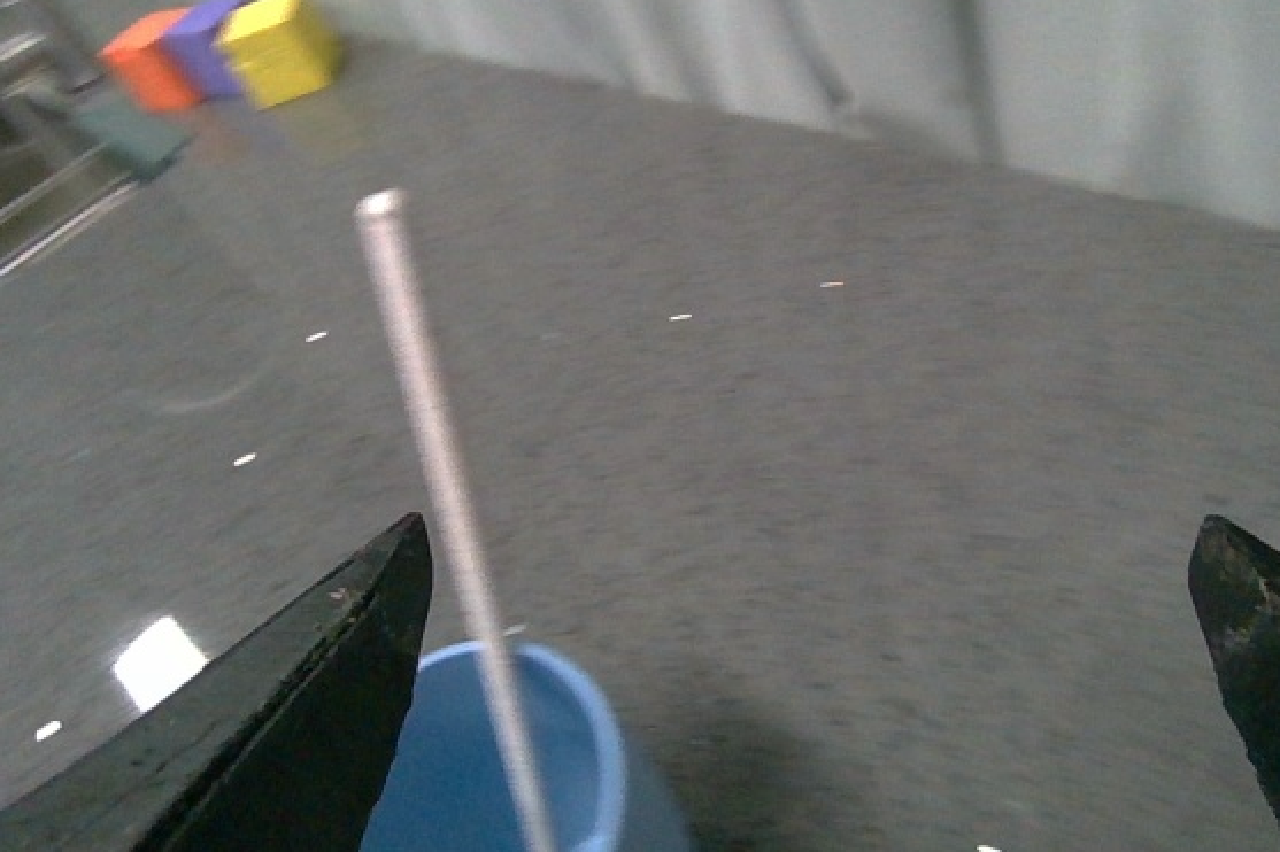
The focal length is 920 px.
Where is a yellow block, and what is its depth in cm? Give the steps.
Pixel: (281, 49)
Endpoints: (251, 3), (308, 92)
Apparent span = √((308 - 251)² + (92 - 3)²) = 106 px
Real span ≈ 8.4 cm
Distance = focal length × real span / apparent span = 920 × 8.4 / 106 = 72.9 cm
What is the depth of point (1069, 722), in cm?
26.8
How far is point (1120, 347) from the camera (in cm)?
35.5
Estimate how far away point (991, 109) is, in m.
0.45
